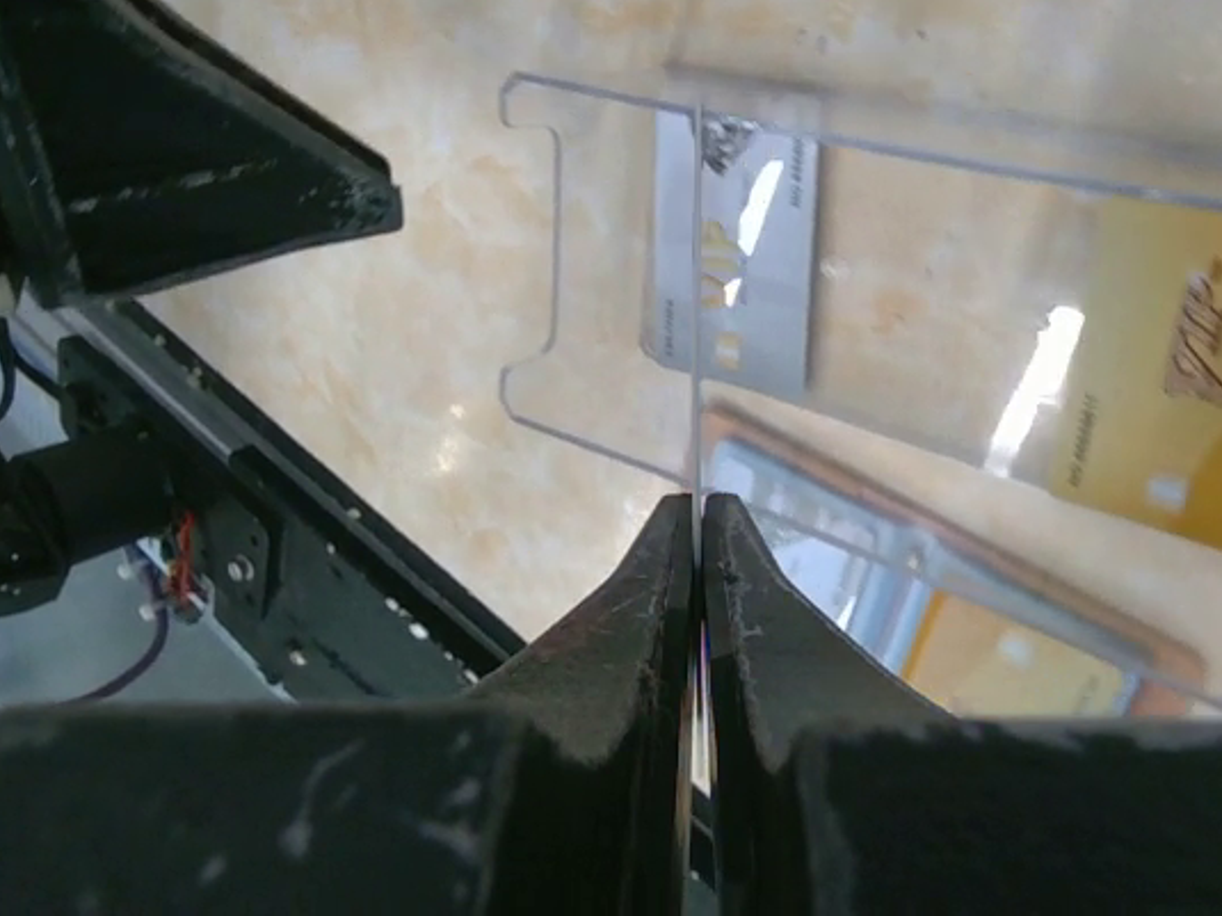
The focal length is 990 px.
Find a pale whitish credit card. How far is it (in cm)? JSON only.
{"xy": [752, 190], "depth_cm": 28.7}
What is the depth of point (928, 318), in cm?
26.8
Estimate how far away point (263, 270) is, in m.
0.44
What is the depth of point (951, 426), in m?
0.27
